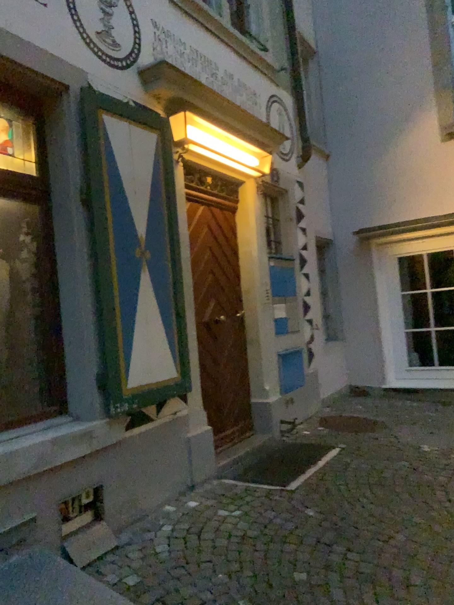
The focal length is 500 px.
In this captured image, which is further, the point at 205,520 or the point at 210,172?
the point at 210,172

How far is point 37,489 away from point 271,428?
2.62 metres

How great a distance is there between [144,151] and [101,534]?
2.31 m

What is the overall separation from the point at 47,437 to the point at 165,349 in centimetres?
99

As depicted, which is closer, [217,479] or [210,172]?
[217,479]

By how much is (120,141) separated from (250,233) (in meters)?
1.98

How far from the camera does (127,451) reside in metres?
3.01

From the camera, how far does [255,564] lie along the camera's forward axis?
2.54 meters

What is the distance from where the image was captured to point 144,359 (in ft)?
10.2

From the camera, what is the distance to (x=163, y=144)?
3.41 metres

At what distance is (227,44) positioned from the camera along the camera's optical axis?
466cm

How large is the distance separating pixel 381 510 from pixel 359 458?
877 mm

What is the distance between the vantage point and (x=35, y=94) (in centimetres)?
289

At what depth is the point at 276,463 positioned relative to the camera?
392cm

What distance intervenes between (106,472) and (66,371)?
2.05 ft

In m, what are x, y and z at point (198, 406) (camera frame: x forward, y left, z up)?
(3.69, 0.20, -0.81)

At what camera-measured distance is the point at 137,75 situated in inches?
132

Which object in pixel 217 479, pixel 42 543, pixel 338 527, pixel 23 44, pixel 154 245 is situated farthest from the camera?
pixel 217 479

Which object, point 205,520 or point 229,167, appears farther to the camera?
point 229,167

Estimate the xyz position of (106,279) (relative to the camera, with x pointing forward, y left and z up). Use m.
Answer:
(2.93, 0.70, 0.10)

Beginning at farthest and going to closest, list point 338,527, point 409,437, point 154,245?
point 409,437
point 154,245
point 338,527

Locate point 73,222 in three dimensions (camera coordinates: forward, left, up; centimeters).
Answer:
(293, 89, 43)

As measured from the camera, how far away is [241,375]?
15.4 feet
